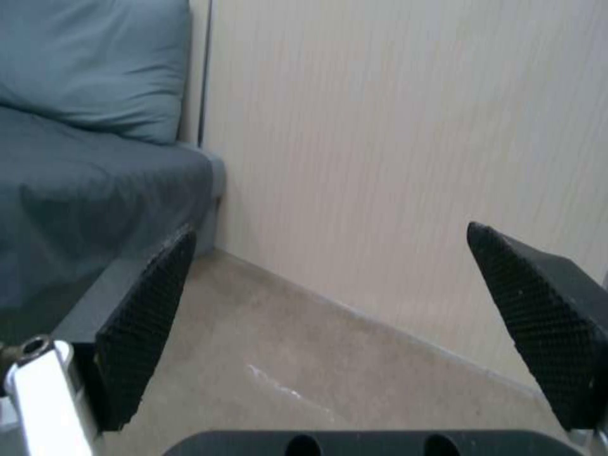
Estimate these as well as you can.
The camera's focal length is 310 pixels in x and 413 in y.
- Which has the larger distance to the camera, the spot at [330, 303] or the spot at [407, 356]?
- The spot at [330, 303]
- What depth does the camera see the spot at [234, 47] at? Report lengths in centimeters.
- 110.8 cm
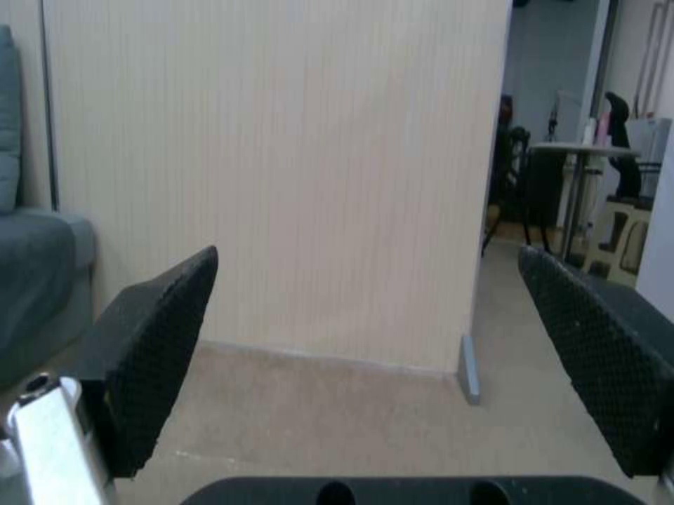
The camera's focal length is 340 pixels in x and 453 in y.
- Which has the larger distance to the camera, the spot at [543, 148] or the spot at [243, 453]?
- The spot at [543, 148]
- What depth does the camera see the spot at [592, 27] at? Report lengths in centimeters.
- 392.6 cm
